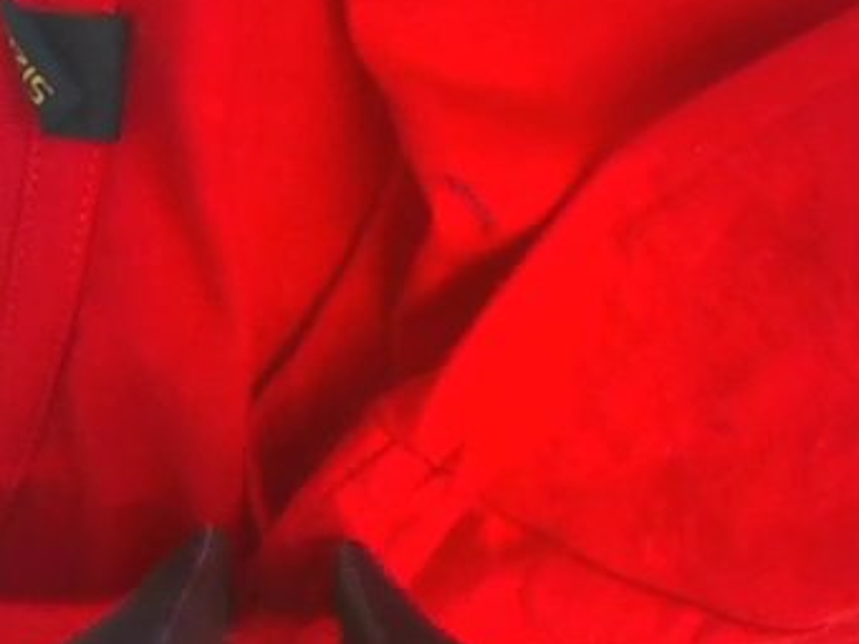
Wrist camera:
Prompt: If the red cloth @ (632, 276) gets towed away from the middle of the image, which side goes last, right or left?
Response: Left.

Prompt: Going by the picture, should the red cloth @ (632, 276) be shifted left or right to make it more off-centre?
Response: Right.

Prompt: Suppose you trimmed away the right half of the picture. Would most of the black label @ (56, 82) remain?
Response: Yes.

